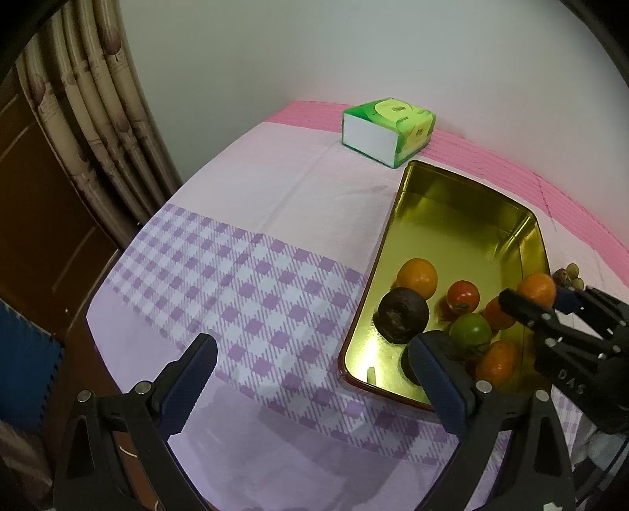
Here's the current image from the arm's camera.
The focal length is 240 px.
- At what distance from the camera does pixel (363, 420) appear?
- approx. 15.8 centimetres
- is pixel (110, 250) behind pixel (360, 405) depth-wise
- yes
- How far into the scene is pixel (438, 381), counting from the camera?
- approx. 7.6 centimetres
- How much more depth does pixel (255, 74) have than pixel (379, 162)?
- approx. 14.2 centimetres
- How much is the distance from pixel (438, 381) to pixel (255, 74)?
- approx. 69.5 centimetres
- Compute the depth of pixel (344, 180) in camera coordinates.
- approx. 30.2 centimetres
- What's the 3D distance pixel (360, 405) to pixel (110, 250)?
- approx. 126.5 centimetres
